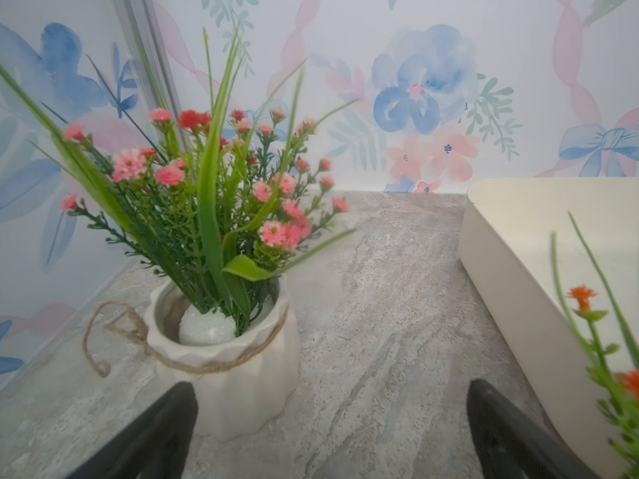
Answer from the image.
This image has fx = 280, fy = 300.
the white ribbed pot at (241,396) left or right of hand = left
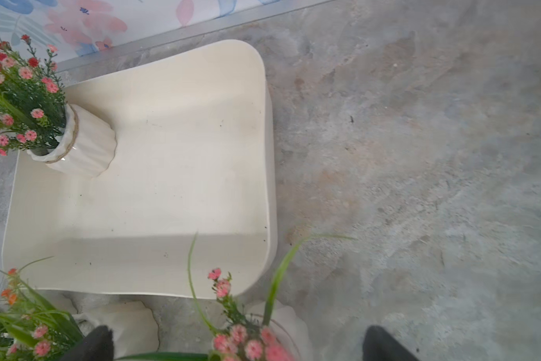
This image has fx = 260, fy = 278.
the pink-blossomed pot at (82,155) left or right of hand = left
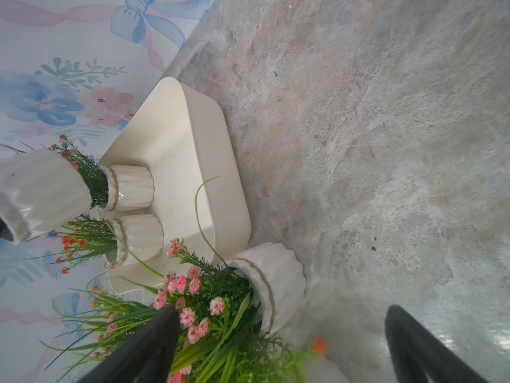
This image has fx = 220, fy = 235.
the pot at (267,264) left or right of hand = left
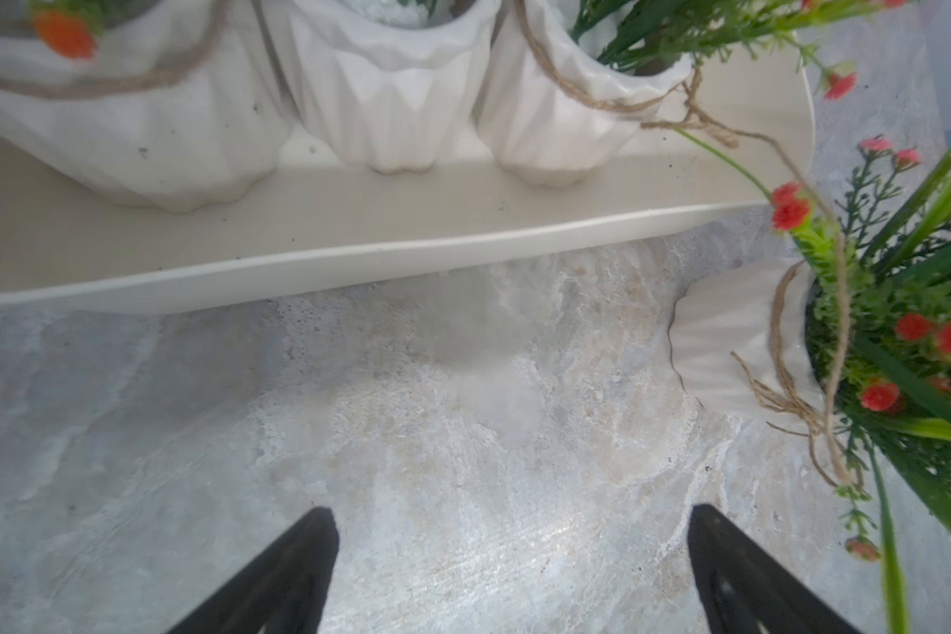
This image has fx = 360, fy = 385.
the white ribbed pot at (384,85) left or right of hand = left
